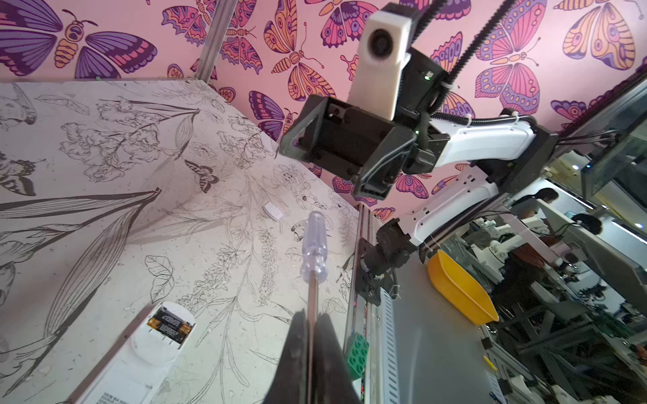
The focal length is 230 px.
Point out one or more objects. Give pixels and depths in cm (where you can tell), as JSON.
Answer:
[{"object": "handle", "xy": [313, 245]}, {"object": "batteries", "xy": [170, 323], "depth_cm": 27.7}]

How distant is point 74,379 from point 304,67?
790 mm

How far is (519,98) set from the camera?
63.0cm

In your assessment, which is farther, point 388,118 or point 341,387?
point 388,118

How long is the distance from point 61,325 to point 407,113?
0.44 metres

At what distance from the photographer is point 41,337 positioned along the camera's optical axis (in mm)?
223

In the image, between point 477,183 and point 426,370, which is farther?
point 426,370

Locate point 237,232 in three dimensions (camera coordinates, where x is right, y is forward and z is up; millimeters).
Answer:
(-143, 446, -64)

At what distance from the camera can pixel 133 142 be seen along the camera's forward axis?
1.443 ft

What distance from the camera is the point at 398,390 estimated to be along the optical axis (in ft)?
1.39

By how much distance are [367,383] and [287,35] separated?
2.808 feet

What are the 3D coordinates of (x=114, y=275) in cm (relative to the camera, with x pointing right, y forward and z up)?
(-24.9, 28.8, -9.3)

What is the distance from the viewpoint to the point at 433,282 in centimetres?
76.7

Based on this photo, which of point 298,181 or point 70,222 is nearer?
point 70,222

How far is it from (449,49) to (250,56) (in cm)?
60.5

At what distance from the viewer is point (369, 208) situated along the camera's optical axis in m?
0.89

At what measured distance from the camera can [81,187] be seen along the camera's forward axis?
0.33 m

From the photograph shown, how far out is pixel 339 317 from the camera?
1.491 feet
